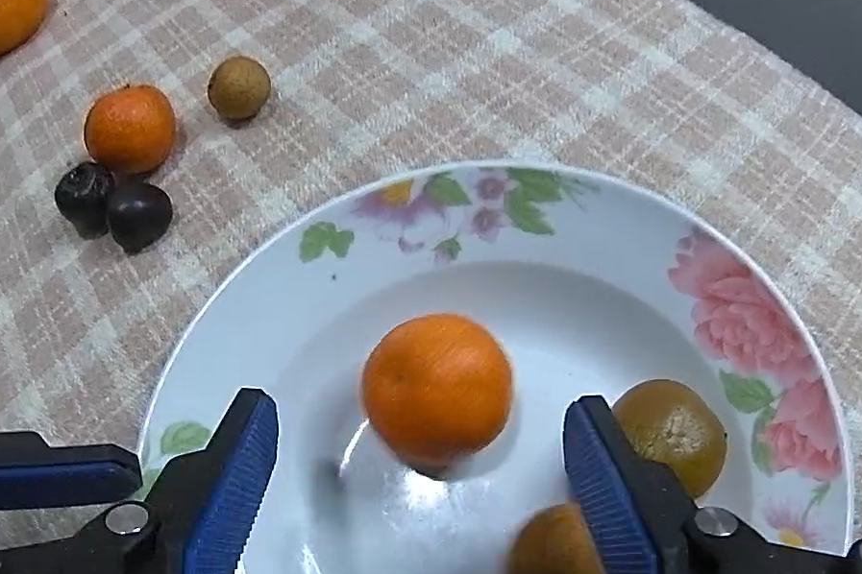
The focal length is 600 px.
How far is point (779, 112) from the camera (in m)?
0.201
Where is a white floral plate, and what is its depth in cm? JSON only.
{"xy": [728, 301], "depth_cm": 14.2}
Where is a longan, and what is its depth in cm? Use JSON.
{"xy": [239, 88], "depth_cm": 21.5}
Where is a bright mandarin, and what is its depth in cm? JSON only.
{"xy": [437, 387], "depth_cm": 13.1}
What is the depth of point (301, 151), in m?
0.219
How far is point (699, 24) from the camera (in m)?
0.228
